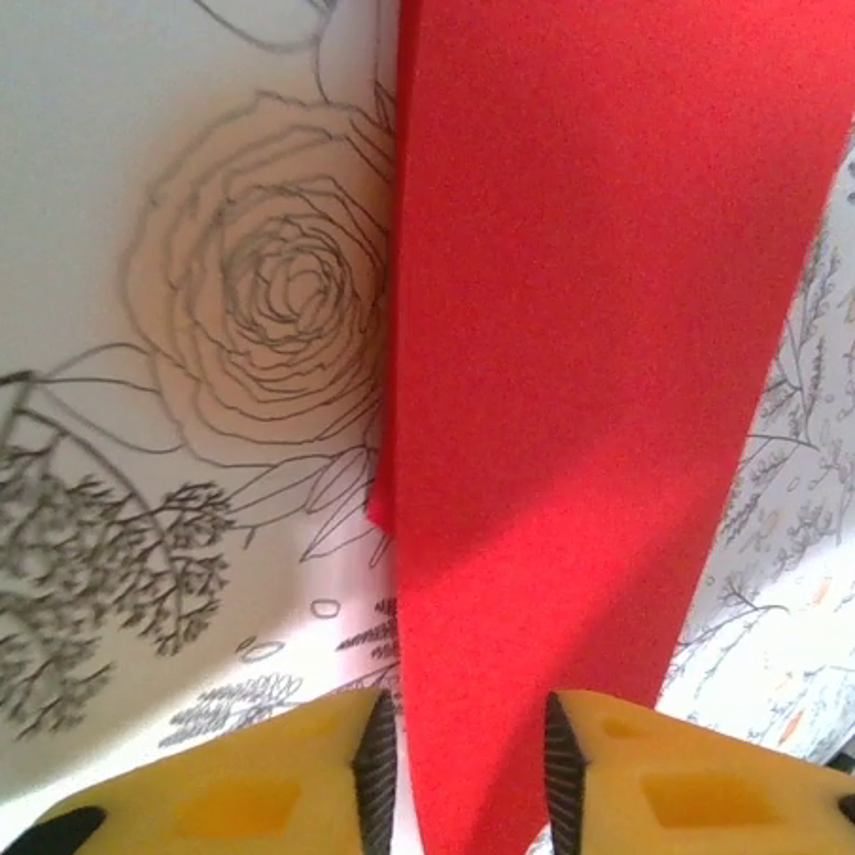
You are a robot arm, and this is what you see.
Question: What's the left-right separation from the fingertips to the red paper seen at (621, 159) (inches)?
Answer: Right 0.8 in.

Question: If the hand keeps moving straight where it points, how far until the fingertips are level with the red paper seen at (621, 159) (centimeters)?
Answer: About 3.9 cm.

